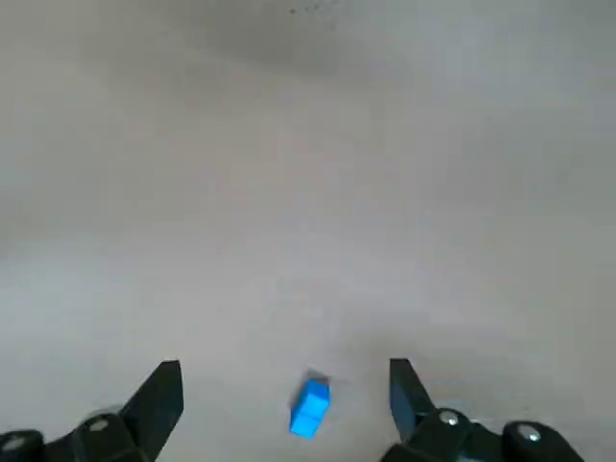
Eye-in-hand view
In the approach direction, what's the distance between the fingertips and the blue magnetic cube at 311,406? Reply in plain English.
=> The along-axis distance from the fingertips to the blue magnetic cube at 311,406 works out to 5.2 inches.
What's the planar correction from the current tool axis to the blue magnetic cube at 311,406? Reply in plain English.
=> Lining up the fingers on the blue magnetic cube at 311,406 means moving them 0.4 inches right and 4.0 inches down.
